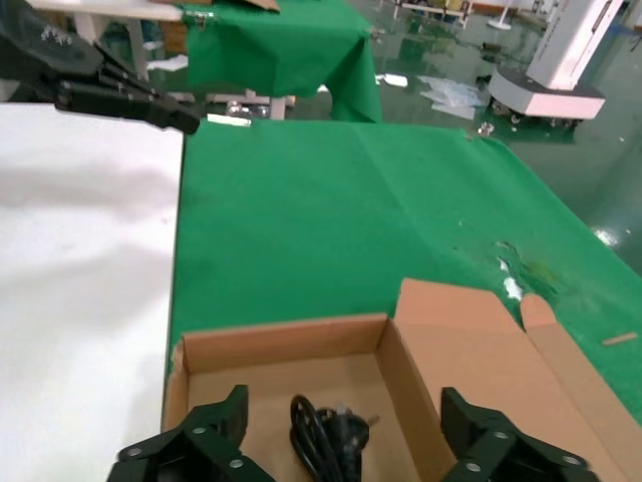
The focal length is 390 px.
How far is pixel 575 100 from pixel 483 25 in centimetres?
289.1

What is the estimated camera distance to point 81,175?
0.497 metres

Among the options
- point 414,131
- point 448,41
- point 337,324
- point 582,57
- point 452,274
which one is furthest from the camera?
point 448,41

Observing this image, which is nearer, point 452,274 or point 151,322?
point 151,322

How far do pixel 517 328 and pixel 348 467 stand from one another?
0.256m

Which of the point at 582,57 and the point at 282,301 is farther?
the point at 582,57

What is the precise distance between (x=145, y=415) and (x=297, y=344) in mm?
129

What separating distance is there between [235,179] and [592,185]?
2.412 m

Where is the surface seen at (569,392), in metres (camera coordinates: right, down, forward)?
(0.237, 0.143, 0.375)

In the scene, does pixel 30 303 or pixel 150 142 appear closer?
pixel 30 303

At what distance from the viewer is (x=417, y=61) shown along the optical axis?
11.163 ft

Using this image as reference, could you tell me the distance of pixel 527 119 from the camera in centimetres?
281.4

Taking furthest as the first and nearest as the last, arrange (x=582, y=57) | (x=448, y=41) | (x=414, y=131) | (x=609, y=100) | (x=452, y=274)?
(x=448, y=41), (x=609, y=100), (x=582, y=57), (x=414, y=131), (x=452, y=274)

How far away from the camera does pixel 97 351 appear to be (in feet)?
1.081

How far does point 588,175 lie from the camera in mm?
2346

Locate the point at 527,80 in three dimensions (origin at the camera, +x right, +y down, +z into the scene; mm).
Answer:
(1381, -1102, 2636)

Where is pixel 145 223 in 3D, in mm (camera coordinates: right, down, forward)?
(-205, -23, 453)

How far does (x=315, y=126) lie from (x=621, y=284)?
515 mm

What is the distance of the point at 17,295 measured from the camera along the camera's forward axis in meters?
0.355

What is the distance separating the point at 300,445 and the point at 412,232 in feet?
1.043

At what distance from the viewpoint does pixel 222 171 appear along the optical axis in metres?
0.558

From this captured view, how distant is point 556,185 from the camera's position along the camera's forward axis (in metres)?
2.193

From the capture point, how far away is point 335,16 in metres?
1.298
